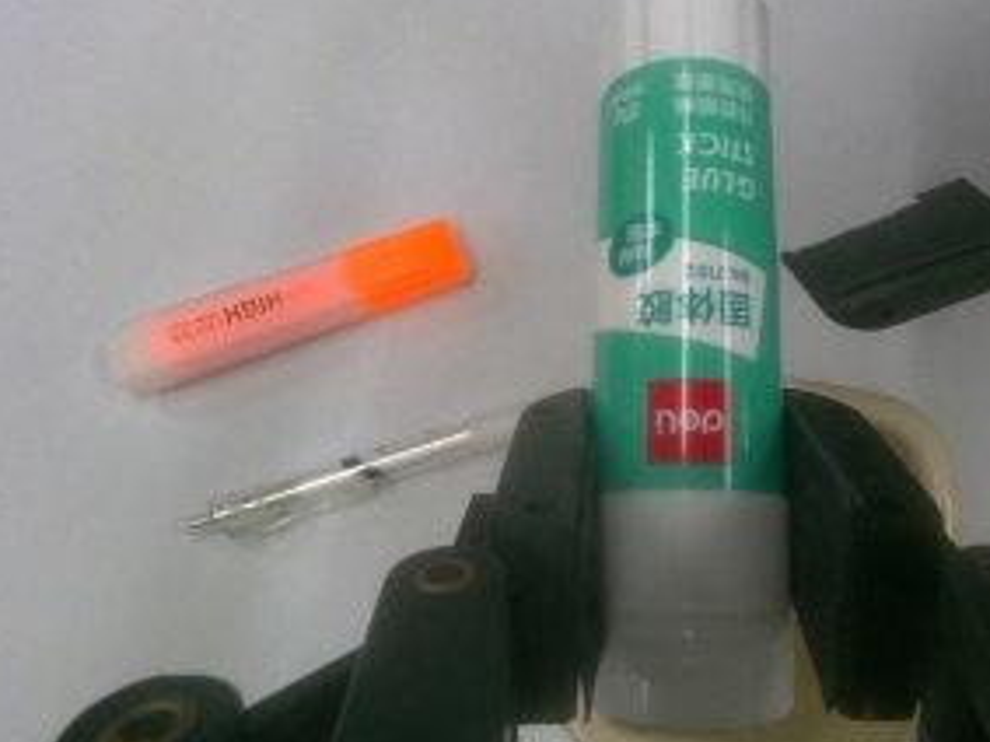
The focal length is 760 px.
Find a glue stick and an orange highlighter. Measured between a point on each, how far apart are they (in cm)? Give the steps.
Glue stick: at (697, 659), depth ≈ 7.8 cm
Orange highlighter: at (274, 309), depth ≈ 25.2 cm
Difference in the image plane ≈ 13.4 cm
Depth difference = 25.2 - 7.8 = 17.4 cm
Distance = √(difference in the image plane² + depth difference²) = √(13.4² + 17.4²) = 22.0 cm
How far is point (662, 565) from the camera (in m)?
0.079
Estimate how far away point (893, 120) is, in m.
0.318
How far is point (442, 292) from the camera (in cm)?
27.3
